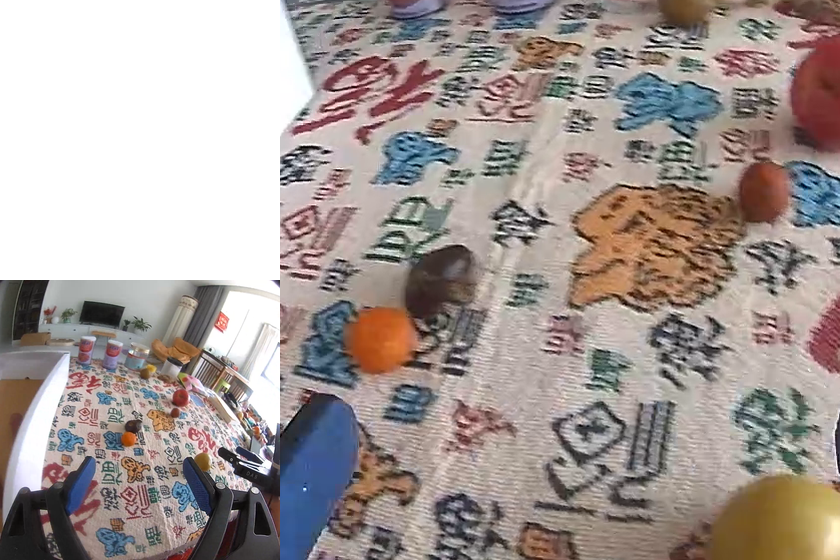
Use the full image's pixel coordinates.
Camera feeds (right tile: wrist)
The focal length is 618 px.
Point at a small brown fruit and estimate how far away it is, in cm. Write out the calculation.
Location: (762, 190)
Edges: (763, 159), (763, 223)
Size in the image = 223 - 159 = 64 px
Real size: about 3.3 cm
Depth = focal length * real size / size in the image = 618 * 3.3 / 64 = 31.9 cm
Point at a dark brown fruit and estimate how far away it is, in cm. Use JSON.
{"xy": [442, 281], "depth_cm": 28.2}
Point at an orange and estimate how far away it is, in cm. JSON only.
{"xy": [381, 338], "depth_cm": 26.6}
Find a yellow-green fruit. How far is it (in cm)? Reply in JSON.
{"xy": [780, 546], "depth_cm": 16.4}
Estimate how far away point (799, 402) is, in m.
0.243
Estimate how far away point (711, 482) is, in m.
0.223
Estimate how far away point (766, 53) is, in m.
0.454
